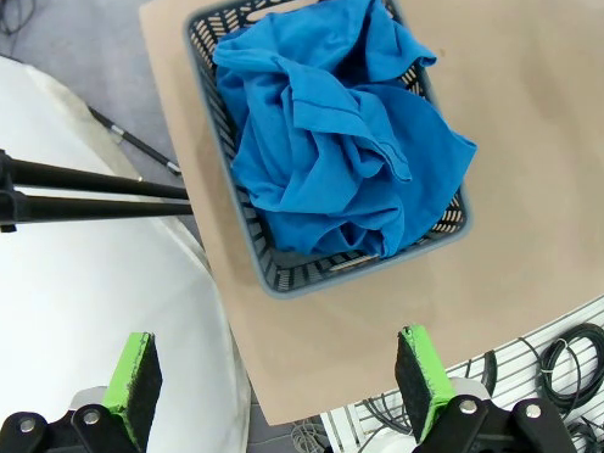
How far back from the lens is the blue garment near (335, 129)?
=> 33.5cm, roughly.
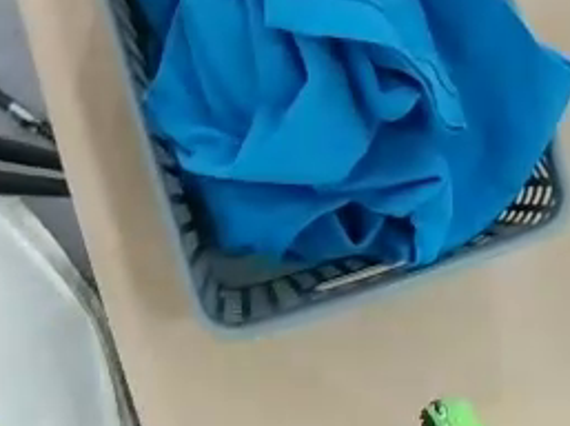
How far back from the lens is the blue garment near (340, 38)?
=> 37.6cm, roughly.
